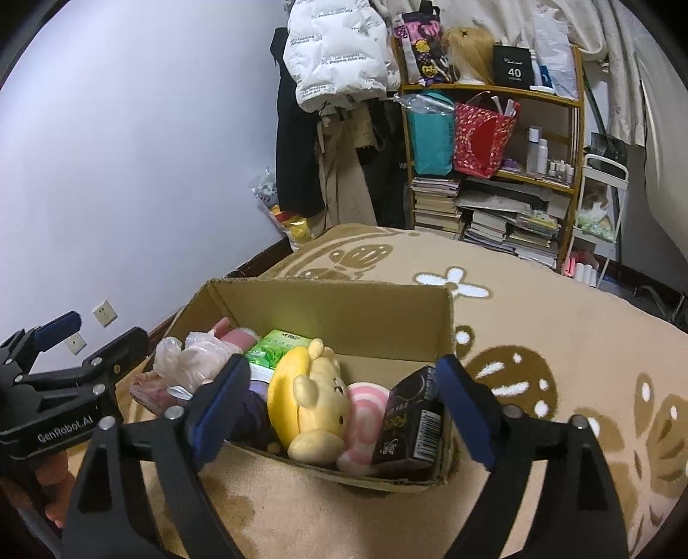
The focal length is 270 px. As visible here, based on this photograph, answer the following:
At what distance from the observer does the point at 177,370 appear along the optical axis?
160 mm

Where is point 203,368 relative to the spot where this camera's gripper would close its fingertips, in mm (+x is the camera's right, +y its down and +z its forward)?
(-109, 27, 48)

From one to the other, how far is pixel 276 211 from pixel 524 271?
0.980 m

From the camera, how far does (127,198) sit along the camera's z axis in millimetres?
709

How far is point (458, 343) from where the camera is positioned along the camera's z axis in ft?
0.903

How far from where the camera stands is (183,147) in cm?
80.8

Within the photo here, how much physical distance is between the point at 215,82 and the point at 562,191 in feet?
4.645

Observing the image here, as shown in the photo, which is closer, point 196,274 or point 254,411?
point 254,411

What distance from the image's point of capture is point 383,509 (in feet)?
0.530

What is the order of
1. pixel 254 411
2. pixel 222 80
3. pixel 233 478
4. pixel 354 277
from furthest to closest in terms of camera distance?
pixel 222 80 > pixel 354 277 > pixel 233 478 > pixel 254 411

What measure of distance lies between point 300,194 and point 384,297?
3.002 feet

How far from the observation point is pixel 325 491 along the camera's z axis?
0.183 metres

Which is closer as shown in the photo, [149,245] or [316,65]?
[316,65]

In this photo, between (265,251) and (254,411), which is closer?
(254,411)

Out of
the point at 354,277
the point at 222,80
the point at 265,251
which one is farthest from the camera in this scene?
the point at 265,251

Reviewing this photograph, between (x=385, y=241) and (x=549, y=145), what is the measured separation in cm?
90.6

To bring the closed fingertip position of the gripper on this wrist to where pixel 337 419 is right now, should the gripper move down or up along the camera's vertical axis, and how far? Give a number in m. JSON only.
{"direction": "down", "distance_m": 0.041}

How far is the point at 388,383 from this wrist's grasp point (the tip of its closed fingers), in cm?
14.5

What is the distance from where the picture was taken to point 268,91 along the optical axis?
961 mm

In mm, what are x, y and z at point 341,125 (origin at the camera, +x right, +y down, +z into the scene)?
(-8, -614, 889)

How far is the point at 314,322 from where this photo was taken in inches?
10.31

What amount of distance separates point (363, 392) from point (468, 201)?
0.969 meters

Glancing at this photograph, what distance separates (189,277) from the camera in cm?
102.7

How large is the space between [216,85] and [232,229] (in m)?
0.674

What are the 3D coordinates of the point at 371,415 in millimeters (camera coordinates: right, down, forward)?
(20, 95, 177)

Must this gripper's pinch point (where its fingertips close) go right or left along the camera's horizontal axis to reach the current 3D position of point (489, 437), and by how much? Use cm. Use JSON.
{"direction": "right", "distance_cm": 3.8}

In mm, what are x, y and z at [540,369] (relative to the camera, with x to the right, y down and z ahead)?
(219, 93, 225)
